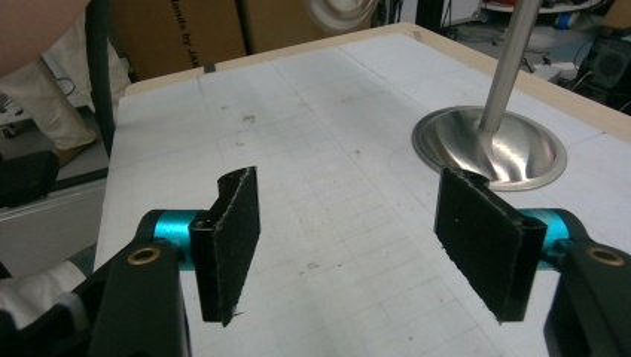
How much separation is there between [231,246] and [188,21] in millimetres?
1951

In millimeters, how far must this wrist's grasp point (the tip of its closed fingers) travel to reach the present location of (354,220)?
166

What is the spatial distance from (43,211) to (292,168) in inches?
54.30

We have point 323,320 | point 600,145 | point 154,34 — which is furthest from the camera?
point 154,34

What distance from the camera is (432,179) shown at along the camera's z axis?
1.000 feet

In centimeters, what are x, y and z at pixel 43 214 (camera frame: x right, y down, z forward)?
(-104.3, 14.2, 123.4)

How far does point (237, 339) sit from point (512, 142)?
0.999 ft

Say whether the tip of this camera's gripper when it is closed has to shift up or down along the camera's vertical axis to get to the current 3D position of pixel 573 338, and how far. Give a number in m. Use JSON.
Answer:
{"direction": "down", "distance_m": 0.023}

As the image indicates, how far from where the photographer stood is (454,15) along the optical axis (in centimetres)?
214.6

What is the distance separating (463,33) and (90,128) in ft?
8.126

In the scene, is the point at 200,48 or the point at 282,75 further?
the point at 200,48

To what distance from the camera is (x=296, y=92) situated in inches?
18.23

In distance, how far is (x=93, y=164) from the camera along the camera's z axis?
4.825 ft

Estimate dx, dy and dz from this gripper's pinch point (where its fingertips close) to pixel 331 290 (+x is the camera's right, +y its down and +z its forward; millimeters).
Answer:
(2, 73, 115)

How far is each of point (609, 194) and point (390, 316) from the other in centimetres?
22.5

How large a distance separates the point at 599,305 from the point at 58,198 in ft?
5.390

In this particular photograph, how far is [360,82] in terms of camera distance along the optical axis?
471mm

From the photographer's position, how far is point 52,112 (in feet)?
4.346

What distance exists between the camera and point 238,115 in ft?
1.403

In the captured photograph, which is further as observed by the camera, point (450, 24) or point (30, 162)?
point (450, 24)

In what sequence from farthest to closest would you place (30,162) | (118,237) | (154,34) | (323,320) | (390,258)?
(154,34) → (30,162) → (118,237) → (390,258) → (323,320)

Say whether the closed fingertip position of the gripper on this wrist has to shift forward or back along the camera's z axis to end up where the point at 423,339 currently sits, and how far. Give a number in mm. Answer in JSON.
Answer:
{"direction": "forward", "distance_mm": 86}

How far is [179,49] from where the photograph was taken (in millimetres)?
1784

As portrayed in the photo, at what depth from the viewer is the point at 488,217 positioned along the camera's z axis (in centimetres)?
7.7

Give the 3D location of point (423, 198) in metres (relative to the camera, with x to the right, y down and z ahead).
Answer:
(0.096, 0.018, 0.287)

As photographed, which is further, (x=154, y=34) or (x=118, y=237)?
(x=154, y=34)

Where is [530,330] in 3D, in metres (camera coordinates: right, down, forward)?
(0.132, 0.094, 0.197)
